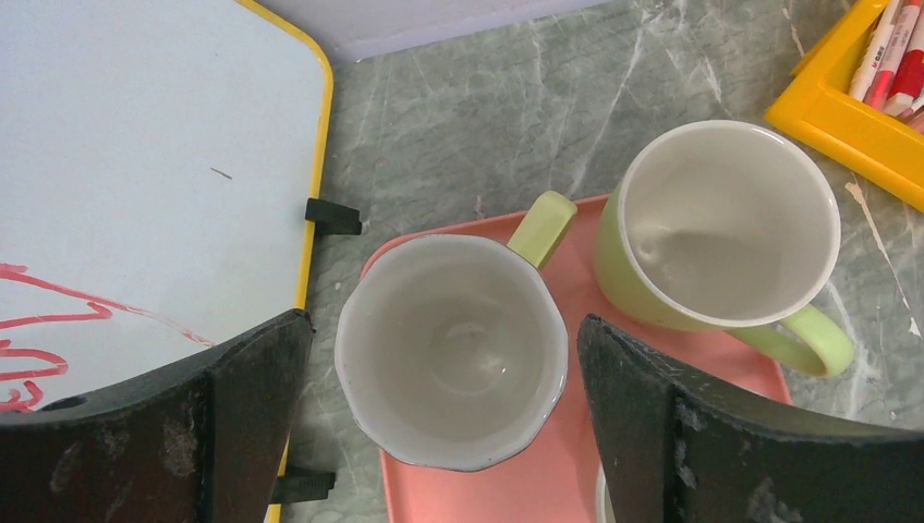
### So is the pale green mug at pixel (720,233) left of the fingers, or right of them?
My answer: right.

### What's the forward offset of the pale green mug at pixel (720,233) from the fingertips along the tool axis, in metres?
Approximately 0.079 m.

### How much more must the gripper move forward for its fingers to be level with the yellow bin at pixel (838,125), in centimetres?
I'd say 13.5 cm.

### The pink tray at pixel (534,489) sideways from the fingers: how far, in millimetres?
Roughly 47 mm to the right.

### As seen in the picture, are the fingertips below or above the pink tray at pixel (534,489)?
The fingertips appear above the pink tray at pixel (534,489) in the picture.

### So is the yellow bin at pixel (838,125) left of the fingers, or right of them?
From what I can see, right.

